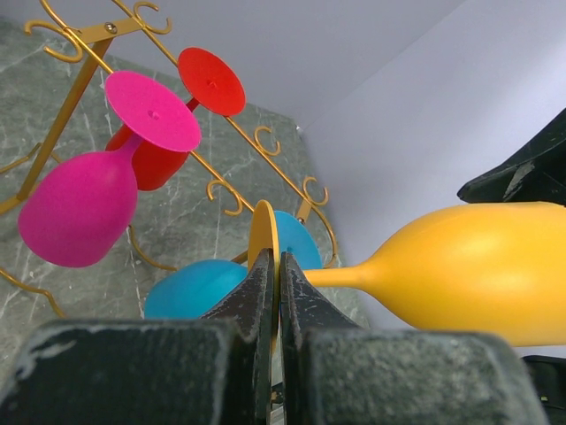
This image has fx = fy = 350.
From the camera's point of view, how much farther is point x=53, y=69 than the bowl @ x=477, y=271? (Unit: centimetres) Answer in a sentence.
Relative to the camera, point x=53, y=69 is deeper than the bowl @ x=477, y=271 by 44.1 centimeters.

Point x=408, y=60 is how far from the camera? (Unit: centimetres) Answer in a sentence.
The camera is separated from point x=408, y=60 by 91.7 centimeters.

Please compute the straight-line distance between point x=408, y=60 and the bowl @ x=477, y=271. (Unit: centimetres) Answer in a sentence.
Between point x=408, y=60 and the bowl @ x=477, y=271, the distance is 91.1 centimeters.

